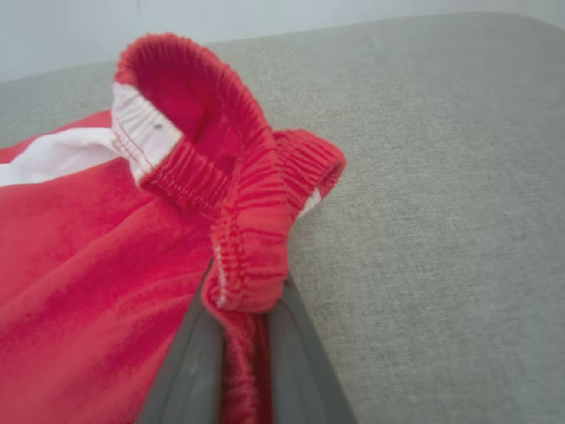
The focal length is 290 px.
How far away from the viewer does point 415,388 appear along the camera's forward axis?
0.10 m

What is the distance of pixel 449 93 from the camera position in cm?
19.5

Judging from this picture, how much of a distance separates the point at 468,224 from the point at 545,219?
3.9cm

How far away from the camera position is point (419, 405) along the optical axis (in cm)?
9.4

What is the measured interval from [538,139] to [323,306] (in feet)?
0.52

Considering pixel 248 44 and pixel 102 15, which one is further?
pixel 102 15

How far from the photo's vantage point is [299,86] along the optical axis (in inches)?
7.77

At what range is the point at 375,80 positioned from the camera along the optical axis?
0.20 m

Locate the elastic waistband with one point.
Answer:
(245, 235)

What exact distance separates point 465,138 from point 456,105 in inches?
1.26

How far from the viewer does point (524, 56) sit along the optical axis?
9.12 inches

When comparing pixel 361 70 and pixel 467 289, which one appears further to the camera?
pixel 361 70

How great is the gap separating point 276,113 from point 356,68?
80 mm

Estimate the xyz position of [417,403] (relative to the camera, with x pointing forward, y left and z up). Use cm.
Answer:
(9.4, -4.6, -6.5)

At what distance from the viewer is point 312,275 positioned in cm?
11.8

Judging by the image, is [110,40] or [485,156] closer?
[485,156]

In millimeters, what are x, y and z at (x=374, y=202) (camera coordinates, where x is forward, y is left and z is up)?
(140, -43, 4)

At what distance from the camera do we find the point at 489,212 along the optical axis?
0.456 ft
